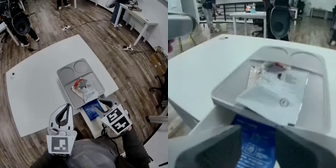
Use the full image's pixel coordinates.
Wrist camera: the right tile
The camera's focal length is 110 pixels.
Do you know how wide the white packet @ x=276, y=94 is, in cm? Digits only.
9

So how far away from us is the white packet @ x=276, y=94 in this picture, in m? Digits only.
0.17

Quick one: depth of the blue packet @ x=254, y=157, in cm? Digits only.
15

